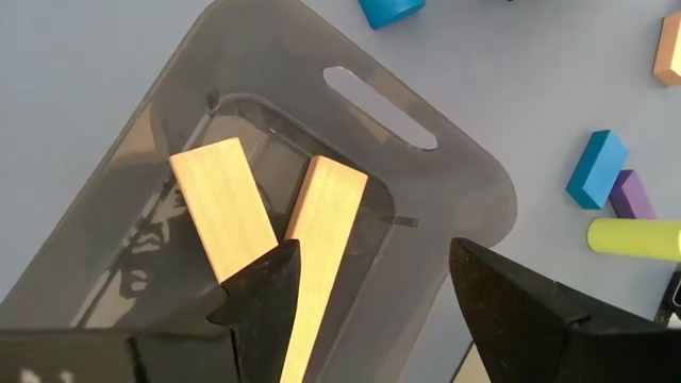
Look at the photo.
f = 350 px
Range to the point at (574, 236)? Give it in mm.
About 277 millimeters.
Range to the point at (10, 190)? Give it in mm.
About 141 millimeters.
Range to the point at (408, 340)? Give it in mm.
About 210 millimeters.
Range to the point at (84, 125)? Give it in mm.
About 150 millimeters.
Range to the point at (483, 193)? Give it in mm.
About 154 millimeters.
